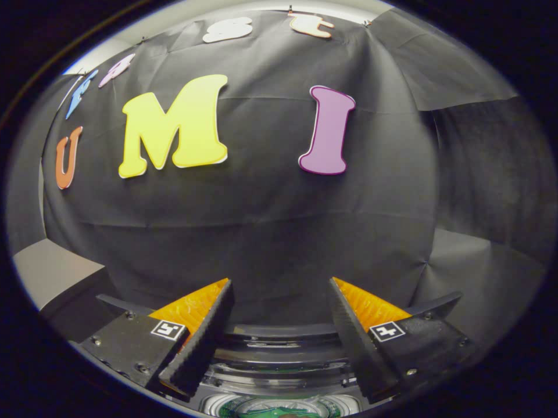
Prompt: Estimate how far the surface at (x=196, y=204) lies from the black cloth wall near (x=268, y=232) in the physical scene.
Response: 20.3 cm

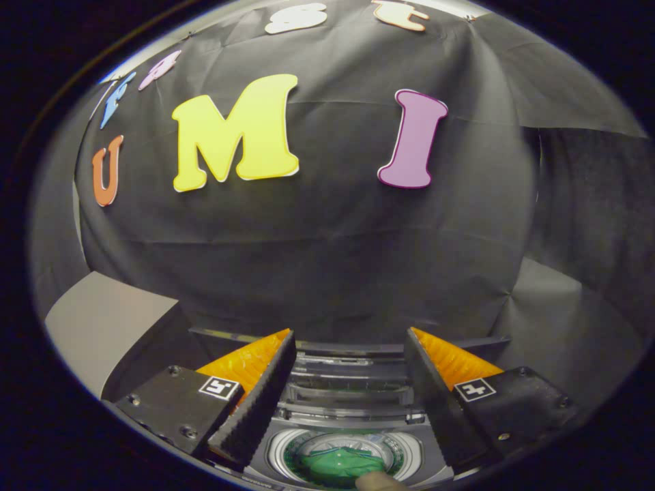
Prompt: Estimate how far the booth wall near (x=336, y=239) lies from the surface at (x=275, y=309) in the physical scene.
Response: 31.4 cm

